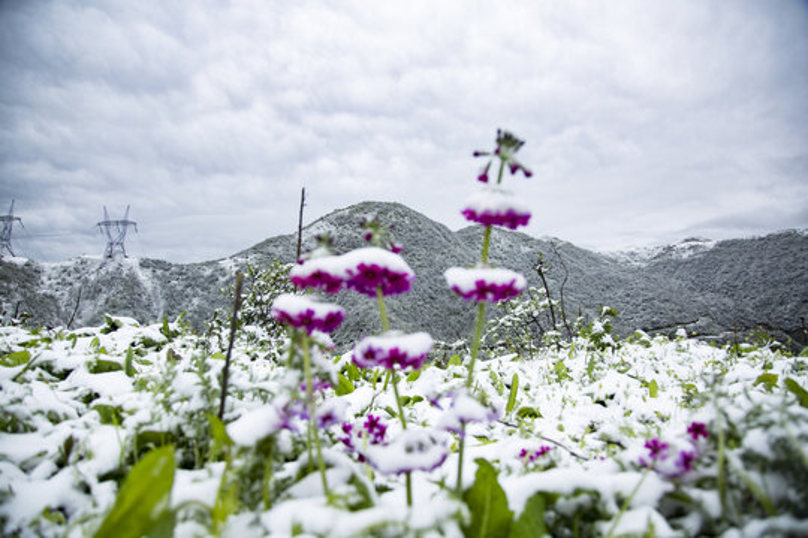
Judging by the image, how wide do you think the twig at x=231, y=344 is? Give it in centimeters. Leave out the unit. 0.5
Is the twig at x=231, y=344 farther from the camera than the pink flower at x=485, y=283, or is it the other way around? twig
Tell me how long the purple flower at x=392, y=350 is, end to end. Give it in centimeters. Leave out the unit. 7.0
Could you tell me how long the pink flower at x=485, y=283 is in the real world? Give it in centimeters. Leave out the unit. 7.0
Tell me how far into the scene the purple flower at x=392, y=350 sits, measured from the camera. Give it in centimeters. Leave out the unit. 40.6
